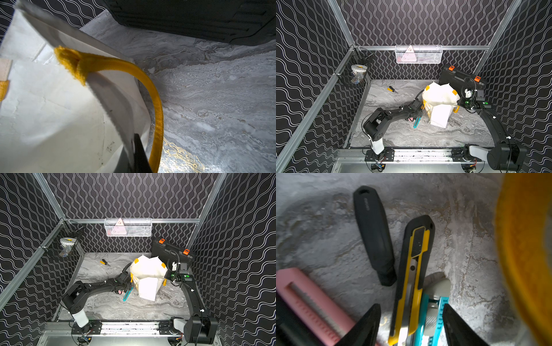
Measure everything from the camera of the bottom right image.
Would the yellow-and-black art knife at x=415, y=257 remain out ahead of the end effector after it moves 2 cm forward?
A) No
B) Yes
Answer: B
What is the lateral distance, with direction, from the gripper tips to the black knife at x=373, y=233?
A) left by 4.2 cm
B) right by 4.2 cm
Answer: A
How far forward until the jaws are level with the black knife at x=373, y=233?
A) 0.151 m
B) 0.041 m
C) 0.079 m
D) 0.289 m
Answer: B
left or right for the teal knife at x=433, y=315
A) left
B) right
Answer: B
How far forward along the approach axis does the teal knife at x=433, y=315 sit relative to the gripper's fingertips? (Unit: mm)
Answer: 6 mm.
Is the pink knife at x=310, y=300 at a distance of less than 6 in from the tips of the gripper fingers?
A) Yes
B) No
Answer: A
